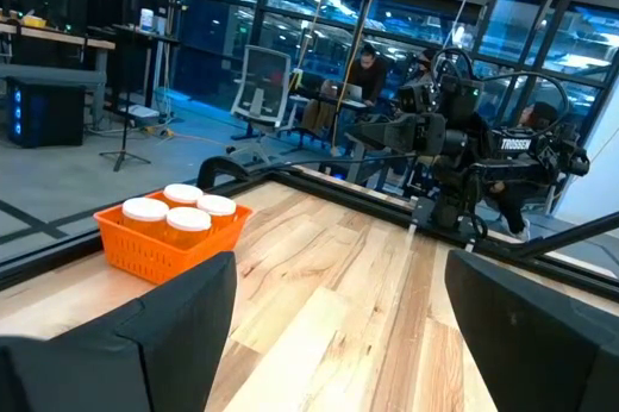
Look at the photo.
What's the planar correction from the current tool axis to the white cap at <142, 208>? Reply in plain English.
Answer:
It's 18.4 centimetres to the left and 8.6 centimetres down in the gripper's frame.
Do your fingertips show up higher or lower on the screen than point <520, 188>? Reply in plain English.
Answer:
The fingertips are lower in the image.
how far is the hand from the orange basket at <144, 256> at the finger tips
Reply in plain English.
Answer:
It measures 32.8 centimetres.
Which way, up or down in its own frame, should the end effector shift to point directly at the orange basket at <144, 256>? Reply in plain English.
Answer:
Move the gripper down.
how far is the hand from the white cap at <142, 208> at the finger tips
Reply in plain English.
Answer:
It measures 34.1 centimetres.
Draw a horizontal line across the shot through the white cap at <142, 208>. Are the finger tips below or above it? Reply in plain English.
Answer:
In the shot, the finger tips are below the white cap at <142, 208>.
